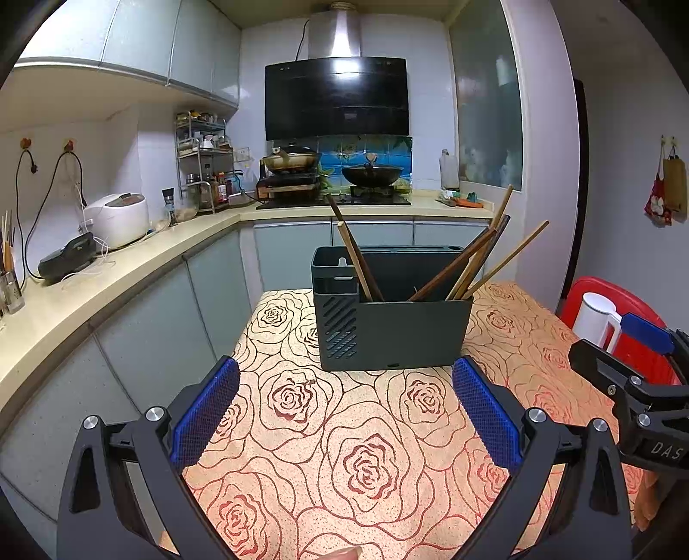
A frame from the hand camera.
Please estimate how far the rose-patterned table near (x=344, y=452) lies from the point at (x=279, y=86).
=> 67.2 in.
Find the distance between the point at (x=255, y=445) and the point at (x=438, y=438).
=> 8.2 in.
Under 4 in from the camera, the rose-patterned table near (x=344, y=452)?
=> No.
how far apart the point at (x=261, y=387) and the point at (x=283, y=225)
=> 36.4 in.
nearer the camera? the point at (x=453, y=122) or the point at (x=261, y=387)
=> The point at (x=261, y=387).
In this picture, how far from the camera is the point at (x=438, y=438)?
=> 10.0 in.
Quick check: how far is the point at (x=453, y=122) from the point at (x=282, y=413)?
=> 70.2 in.
